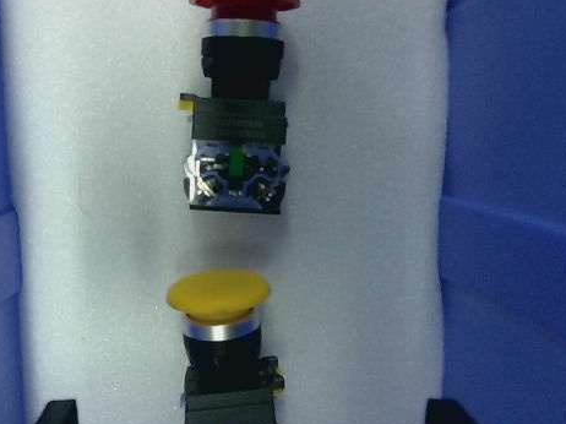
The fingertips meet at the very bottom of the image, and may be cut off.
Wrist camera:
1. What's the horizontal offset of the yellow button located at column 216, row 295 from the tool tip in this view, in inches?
0.5 in left
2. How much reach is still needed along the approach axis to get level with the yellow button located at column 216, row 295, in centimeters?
approximately 5.2 cm
